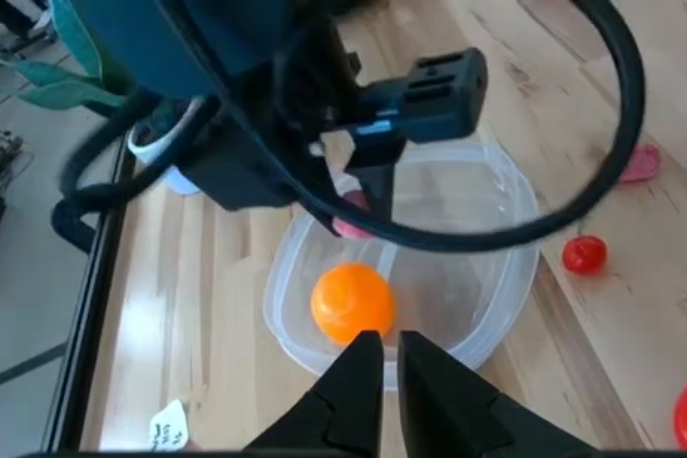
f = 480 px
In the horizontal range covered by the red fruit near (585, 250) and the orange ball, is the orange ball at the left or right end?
left
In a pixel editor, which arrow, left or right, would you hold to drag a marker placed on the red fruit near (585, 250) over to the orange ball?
left
